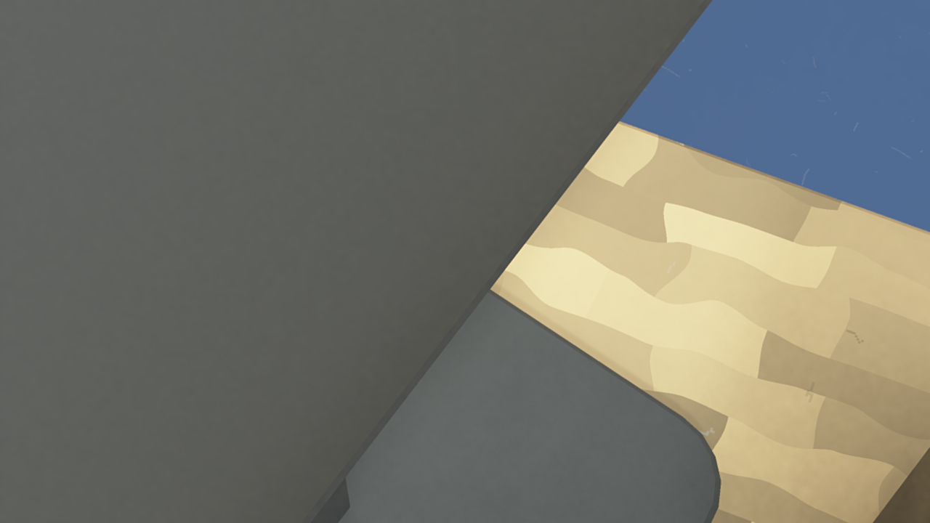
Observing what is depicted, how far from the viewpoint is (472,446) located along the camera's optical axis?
1.913 feet

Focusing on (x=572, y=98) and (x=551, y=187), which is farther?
(x=551, y=187)

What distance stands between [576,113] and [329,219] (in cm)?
14.0

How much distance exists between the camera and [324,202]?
1.171 ft

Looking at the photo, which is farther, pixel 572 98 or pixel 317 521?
pixel 317 521

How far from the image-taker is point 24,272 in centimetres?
26.3

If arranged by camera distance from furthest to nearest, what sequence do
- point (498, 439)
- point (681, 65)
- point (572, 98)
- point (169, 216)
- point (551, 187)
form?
point (681, 65) > point (498, 439) > point (551, 187) > point (572, 98) > point (169, 216)

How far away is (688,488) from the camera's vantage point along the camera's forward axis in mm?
579

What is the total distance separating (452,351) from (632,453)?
0.064 m

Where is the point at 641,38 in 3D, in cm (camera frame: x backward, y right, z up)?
(-50.7, 4.6, 5.8)

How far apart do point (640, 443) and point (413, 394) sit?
0.232 ft

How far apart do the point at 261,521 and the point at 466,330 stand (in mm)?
160

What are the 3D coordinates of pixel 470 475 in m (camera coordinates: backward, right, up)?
(-0.580, 0.002, -0.064)

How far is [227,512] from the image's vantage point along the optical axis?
1.381ft

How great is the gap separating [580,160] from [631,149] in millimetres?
107

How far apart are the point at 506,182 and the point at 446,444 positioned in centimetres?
13.7

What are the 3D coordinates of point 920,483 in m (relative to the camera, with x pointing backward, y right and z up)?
(-0.510, 0.120, -0.059)

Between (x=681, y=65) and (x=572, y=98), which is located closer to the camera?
(x=572, y=98)

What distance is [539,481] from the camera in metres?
0.579

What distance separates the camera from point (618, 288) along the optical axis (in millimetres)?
615

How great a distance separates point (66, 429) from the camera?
1.016 ft

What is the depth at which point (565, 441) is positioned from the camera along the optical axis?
584mm

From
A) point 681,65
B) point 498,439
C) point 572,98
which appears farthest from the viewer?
point 681,65
